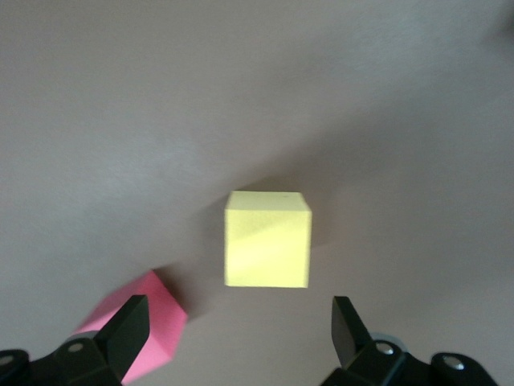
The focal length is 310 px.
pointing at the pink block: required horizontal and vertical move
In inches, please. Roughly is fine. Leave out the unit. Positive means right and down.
(-3, 2)
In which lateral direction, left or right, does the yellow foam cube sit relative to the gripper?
right
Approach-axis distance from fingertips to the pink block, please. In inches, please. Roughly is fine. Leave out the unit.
4
